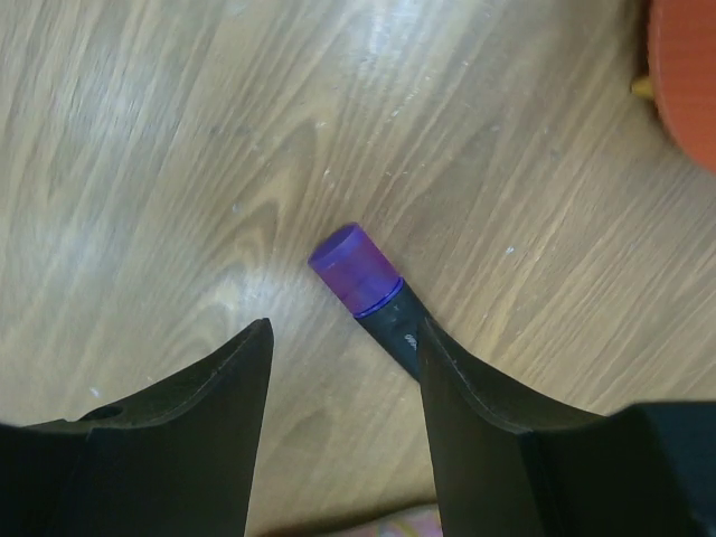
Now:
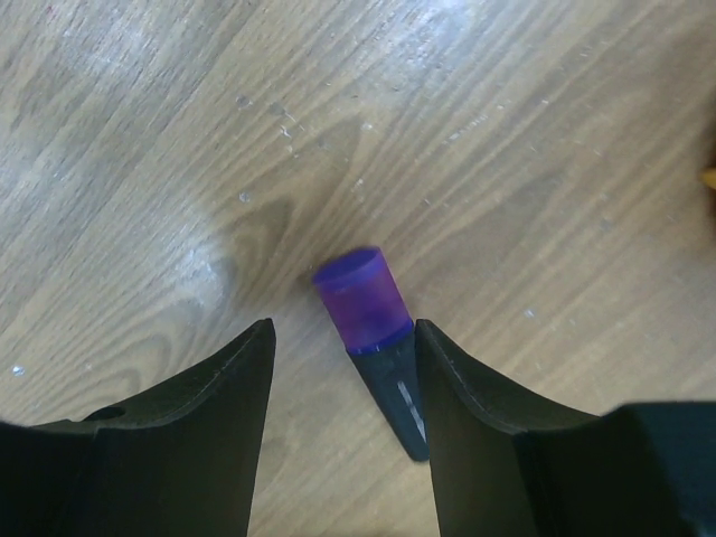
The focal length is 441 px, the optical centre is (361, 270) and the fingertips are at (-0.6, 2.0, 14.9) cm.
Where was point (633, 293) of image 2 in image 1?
[604, 210]
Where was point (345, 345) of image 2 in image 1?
[350, 312]
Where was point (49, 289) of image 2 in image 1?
[105, 320]
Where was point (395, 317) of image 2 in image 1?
[386, 280]
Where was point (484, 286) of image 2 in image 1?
[462, 236]
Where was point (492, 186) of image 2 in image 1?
[441, 146]
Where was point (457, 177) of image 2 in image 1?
[408, 146]
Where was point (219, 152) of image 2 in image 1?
[207, 176]
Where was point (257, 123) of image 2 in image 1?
[231, 145]
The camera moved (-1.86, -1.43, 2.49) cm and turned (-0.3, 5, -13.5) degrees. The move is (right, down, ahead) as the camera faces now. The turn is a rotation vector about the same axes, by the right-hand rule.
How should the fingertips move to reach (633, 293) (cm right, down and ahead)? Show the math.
In image 1: (604, 210)
Lens distortion: small
Without the rotation = (604, 210) rotated by (0.3, -5, 13.5) degrees = (563, 262)
Parallax in x = 563 − 633 = -70 px
Pixels from centre = 563 − 361 = 202 px
Depth = (focal length × move right − pixels from centre × move ahead) / parallax = (441 × (-1.86) − 202 × 2.49) / (-70) = (-820.26 − 502.98) / (-70) = -1323.24 / (-70) = 18.9 cm
Right of the camera = (x − centre x) × depth / focal length = (633 − 361) × 18.9 / 441 = 11.7 cm
Down from the camera = (y − centre y) × depth / focal length = (293 − 270) × 18.9 / 441 = 1.0 cm
From the fingertips = (right, down, depth) − fingertips = (11.7, 1.0, 18.9) − (-0.6, 2.0, 14.9) = (12.3, -1.0, 4.0) cm
Would the fingertips close on that exact spot? no
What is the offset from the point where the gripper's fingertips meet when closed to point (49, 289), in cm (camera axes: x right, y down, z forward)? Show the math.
In image 1: (105, 320)
Lens distortion: small
Without the rotation = (105, 320) rotated by (0.3, -5, 13.5) degrees = (46, 251)
Parallax in y = 251 − 289 = -38 px
Pixels from centre = 251 − 270 = -19 px
Depth = (focal length × move down − pixels from centre × move ahead) / parallax = (441 × (-1.43) − (-19) × 2.49) / (-38) = (-630.63 − (-47.31)) / (-38) = -583.32 / (-38) = 15.4 cm
Right of the camera = (x − centre x) × depth / focal length = (49 − 361) × 15.4 / 441 = -10.9 cm
Down from the camera = (y − centre y) × depth / focal length = (289 − 270) × 15.4 / 441 = 0.7 cm
From the fingertips = (right, down, depth) − fingertips = (-10.9, 0.7, 15.4) − (-0.6, 2.0, 14.9) = (-10.3, -1.3, 0.5) cm
Would the fingertips close on that exact spot? no
